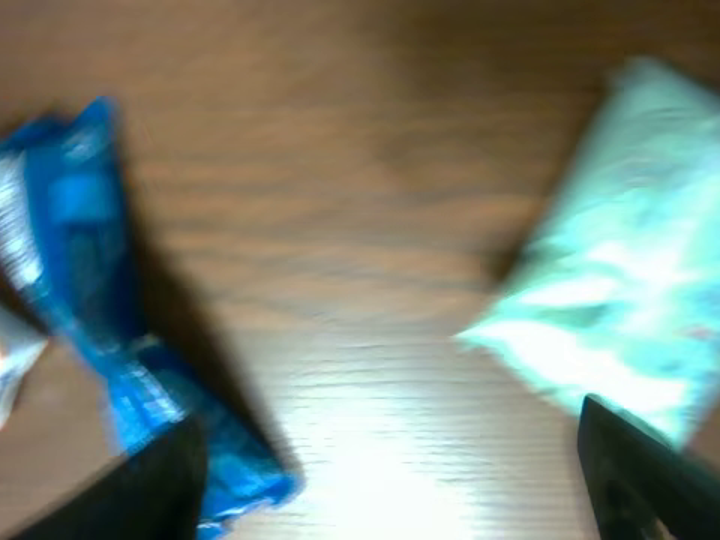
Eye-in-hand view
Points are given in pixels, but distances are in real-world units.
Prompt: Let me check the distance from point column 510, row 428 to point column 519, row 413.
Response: About 0.8 cm.

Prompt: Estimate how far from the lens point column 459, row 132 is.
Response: About 18.9 cm.

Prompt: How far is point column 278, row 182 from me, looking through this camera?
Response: About 20.2 cm.

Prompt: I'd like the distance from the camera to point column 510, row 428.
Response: About 20.4 cm.

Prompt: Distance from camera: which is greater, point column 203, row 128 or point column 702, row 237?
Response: Point column 203, row 128.

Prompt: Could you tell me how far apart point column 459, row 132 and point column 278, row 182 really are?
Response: About 7.6 cm.

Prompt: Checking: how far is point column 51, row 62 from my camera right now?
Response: About 20.6 cm.

